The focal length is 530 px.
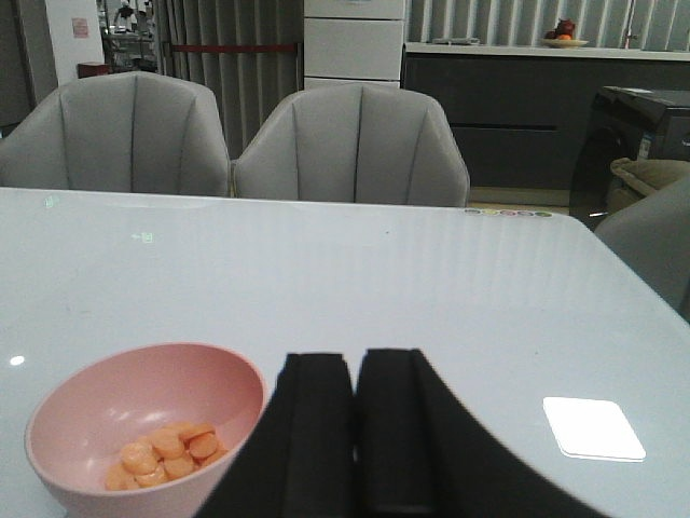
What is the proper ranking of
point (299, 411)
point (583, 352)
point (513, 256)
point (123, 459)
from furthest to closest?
1. point (513, 256)
2. point (583, 352)
3. point (123, 459)
4. point (299, 411)

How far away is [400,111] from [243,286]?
26.44 inches

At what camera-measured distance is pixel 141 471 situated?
1.086 feet

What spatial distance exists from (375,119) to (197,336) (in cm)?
77.0

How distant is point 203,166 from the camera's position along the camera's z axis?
109.5cm

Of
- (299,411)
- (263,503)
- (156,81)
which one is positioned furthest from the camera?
(156,81)

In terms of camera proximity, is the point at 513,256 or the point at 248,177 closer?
the point at 513,256

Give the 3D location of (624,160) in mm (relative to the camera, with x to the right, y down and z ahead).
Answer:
(855, -261, 1617)

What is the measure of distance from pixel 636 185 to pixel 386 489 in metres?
1.645

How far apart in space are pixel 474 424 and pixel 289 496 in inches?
1.28

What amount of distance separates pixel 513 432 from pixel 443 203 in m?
0.689

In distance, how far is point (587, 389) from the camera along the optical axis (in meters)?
0.441

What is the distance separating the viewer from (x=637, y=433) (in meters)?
0.393

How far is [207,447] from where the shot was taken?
0.344 meters

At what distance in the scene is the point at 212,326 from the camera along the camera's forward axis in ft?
1.681

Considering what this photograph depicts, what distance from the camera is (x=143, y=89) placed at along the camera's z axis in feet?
3.867

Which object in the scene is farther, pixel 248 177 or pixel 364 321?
pixel 248 177

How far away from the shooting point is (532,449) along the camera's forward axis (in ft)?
1.227

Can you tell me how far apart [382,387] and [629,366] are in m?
0.448

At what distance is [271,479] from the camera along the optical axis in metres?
0.075

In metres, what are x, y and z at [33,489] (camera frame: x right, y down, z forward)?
(-0.189, 0.149, 0.328)

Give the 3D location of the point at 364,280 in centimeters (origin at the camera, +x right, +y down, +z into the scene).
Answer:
(2.7, 3.9, 61.5)

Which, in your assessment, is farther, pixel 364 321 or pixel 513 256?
pixel 513 256
